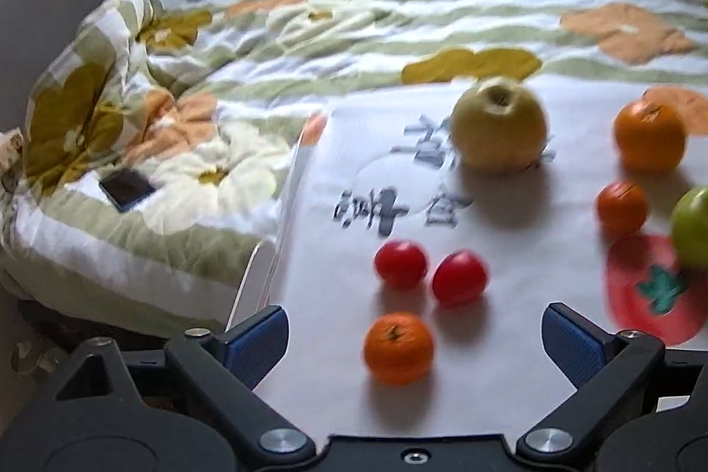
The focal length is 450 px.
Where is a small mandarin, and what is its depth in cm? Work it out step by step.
Pixel: (398, 347)
Edges: (361, 349), (434, 349)
Size in the image = 434 − 361 = 73 px
Actual size ≈ 3.8 cm
Distance = focal length × actual size / size in the image = 450 × 3.8 / 73 = 23.4 cm
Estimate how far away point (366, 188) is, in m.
0.342
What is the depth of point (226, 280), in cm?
55.9
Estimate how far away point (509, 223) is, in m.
0.303
